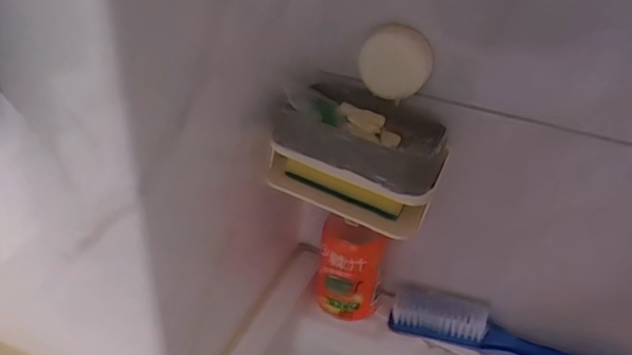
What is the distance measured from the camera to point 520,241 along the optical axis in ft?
1.592

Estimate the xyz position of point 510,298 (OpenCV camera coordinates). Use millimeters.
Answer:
(180, 113, 514)

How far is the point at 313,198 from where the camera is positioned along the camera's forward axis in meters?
0.443

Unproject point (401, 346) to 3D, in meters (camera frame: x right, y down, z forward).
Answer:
(0.079, 0.156, 0.513)

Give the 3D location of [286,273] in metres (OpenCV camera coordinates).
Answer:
(-0.031, 0.101, 0.581)

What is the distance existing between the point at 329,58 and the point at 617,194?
25.2cm

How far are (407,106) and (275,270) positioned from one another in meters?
0.232

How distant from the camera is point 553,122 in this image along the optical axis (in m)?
0.415

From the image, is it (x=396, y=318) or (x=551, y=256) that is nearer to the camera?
(x=551, y=256)

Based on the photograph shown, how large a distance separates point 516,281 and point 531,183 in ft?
0.339

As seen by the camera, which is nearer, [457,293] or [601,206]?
[601,206]

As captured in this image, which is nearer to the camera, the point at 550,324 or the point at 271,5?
the point at 271,5

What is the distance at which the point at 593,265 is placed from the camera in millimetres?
471

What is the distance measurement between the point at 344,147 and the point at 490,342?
9.90 inches

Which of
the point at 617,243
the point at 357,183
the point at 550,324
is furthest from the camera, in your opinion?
the point at 550,324

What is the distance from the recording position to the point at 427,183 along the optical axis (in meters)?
0.391

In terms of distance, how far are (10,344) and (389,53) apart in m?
0.404

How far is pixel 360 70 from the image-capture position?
1.457ft

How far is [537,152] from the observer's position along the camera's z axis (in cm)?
43.3

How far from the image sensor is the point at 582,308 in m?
0.490

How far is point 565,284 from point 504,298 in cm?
5.5

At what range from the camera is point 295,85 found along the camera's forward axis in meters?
0.432

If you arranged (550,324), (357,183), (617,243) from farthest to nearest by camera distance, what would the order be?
(550,324)
(617,243)
(357,183)
